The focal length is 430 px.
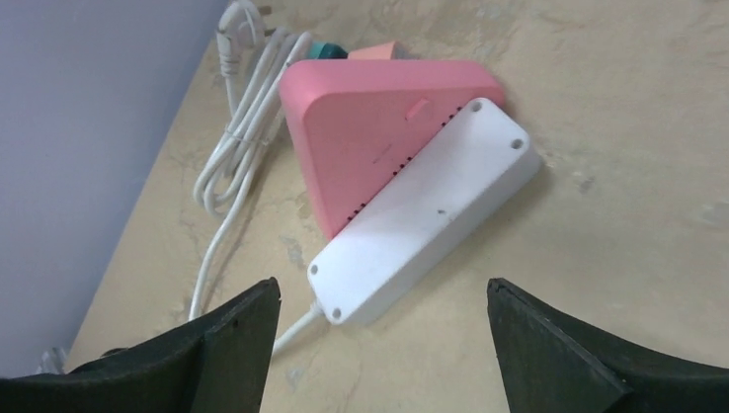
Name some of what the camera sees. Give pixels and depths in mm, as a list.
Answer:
- white power strip [426, 222]: 244 mm
- pink wedge block [377, 123]: 228 mm

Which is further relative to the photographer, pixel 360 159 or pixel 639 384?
pixel 360 159

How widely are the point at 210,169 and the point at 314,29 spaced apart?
0.166 m

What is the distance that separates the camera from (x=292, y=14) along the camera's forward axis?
444 millimetres

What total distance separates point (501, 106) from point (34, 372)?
608 mm

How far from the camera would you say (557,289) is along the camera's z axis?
0.220 meters

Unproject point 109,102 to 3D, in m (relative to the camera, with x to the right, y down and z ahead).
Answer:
(-0.289, -0.118, 0.503)

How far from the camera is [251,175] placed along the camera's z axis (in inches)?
15.13

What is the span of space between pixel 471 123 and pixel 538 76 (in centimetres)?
5.9

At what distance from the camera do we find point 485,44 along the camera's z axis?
292 millimetres

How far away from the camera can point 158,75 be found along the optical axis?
53.1 centimetres

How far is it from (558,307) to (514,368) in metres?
0.117

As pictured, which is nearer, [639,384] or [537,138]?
[639,384]

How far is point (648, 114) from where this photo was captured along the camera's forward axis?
0.217m

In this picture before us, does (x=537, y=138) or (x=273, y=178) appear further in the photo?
(x=273, y=178)

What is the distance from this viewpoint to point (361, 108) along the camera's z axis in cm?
21.5

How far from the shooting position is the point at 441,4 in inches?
12.90

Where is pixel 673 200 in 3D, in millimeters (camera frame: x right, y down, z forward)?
(151, -3, 199)
